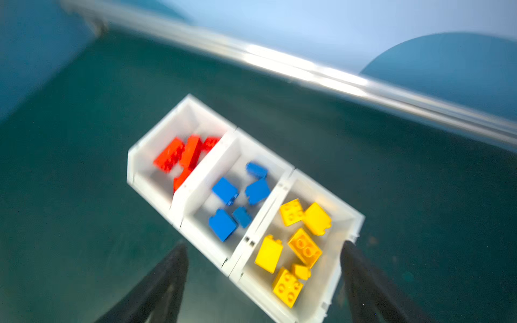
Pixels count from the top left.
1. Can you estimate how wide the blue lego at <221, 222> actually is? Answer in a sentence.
Side to side, the width of the blue lego at <221, 222> is about 4.1 centimeters.
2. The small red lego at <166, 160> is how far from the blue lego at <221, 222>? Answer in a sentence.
Measured point to point, the blue lego at <221, 222> and the small red lego at <166, 160> are 15.4 centimeters apart.
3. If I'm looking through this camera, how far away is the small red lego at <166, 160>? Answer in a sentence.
The distance between the lens and the small red lego at <166, 160> is 34.6 centimeters.
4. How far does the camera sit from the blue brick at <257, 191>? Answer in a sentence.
From the lens, the blue brick at <257, 191> is about 33.3 centimeters away.
